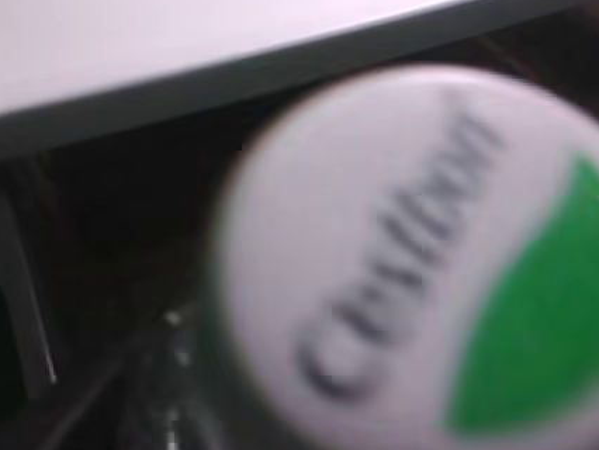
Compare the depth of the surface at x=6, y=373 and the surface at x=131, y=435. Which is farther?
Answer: surface at x=6, y=373
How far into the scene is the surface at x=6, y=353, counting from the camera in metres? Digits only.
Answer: 0.473
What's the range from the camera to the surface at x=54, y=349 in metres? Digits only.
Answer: 0.283
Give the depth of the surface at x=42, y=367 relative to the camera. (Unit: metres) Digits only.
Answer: 0.285
